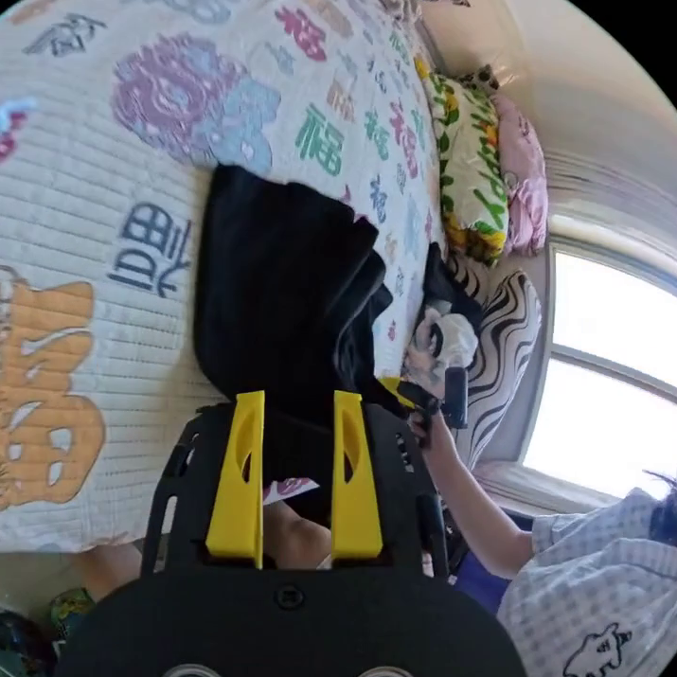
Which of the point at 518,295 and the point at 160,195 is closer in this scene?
the point at 160,195

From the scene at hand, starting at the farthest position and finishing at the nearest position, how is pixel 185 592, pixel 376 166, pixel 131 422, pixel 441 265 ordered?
1. pixel 441 265
2. pixel 376 166
3. pixel 131 422
4. pixel 185 592

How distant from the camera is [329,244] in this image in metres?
0.309

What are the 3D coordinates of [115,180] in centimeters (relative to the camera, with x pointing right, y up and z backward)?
(-17.5, 14.4, -15.2)

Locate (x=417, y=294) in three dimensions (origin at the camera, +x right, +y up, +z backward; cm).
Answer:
(25.8, 14.7, -86.9)

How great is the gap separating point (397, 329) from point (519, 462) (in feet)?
4.062

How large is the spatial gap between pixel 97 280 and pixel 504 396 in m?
1.207

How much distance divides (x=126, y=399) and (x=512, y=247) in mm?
1808

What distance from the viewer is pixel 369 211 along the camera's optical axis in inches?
19.79

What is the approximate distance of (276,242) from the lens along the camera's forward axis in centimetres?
28.6

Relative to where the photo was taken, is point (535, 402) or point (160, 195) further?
point (535, 402)

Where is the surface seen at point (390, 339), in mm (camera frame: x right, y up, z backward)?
(138, 0, -706)

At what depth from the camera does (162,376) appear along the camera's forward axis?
0.213m

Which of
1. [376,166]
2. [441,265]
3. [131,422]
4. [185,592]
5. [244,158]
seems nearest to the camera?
[185,592]

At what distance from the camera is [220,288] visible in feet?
0.810

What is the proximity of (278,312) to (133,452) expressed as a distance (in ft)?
0.678

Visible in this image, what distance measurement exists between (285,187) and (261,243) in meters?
0.079

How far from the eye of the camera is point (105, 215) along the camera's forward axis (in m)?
0.153

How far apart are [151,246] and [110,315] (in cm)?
7.0

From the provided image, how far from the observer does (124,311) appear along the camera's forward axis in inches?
7.00

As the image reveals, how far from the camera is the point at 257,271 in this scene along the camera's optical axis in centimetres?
27.6

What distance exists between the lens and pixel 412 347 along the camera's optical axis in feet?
2.896

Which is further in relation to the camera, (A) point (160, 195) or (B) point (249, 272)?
(B) point (249, 272)
